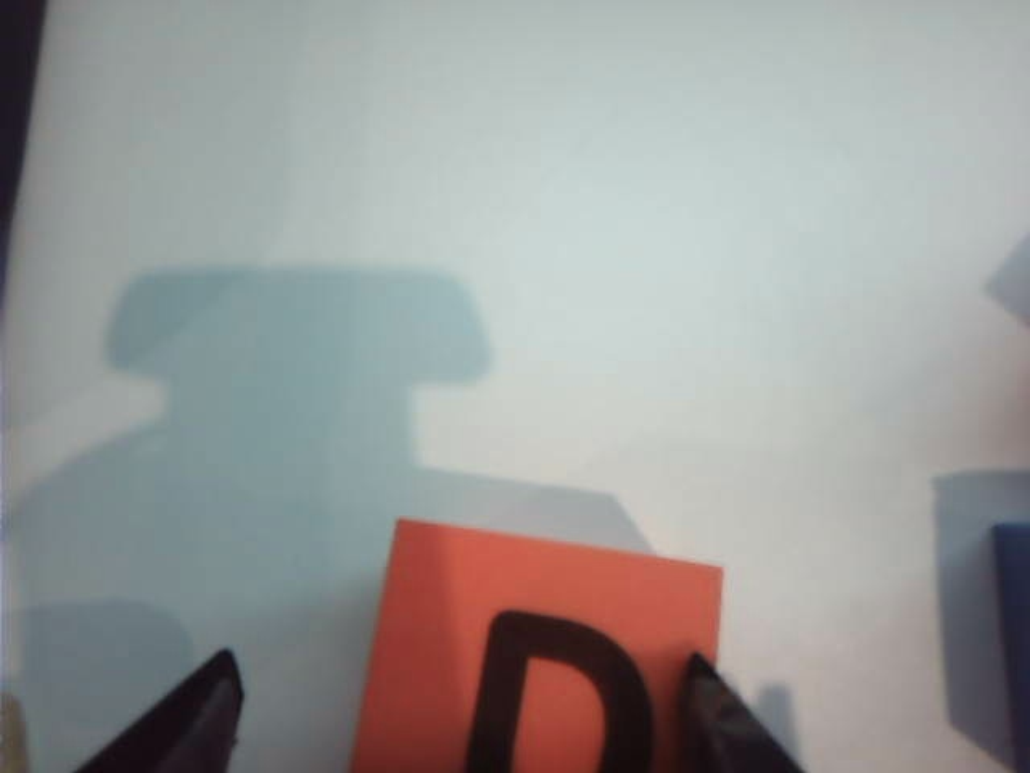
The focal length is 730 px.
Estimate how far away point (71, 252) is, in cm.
17.4
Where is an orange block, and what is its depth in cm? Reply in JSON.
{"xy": [602, 627], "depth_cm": 10.7}
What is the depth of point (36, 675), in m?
0.161
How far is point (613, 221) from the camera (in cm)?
16.4
